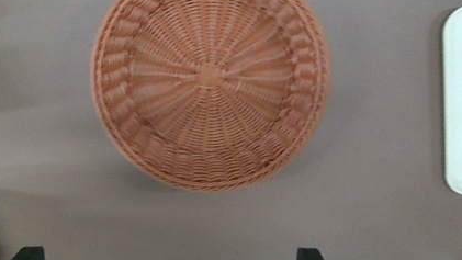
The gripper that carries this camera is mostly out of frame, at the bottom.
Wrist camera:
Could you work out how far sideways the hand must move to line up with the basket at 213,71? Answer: Right 24 mm.
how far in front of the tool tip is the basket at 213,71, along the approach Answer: 413 mm.
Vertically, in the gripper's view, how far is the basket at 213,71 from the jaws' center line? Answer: Up 45 mm.
